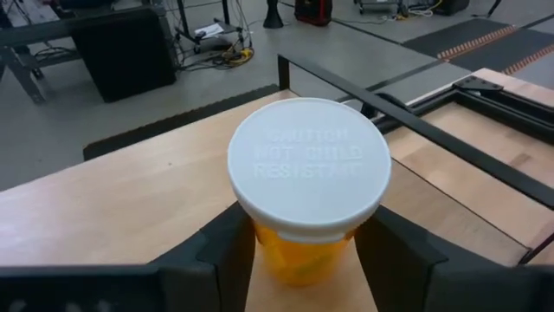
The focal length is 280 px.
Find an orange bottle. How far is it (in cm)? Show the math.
Pixel: (305, 188)
Edges: (248, 213), (388, 151)
Apparent size = sqrt((388 - 248)**2 + (213 - 151)**2) = 153 px
Physical size ~ 4.0 cm
Distance from the camera = focal length * physical size / apparent size = 280 * 4.0 / 153 = 7.3 cm
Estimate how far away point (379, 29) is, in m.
3.134
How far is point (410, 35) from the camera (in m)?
2.973
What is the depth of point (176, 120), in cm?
190.5
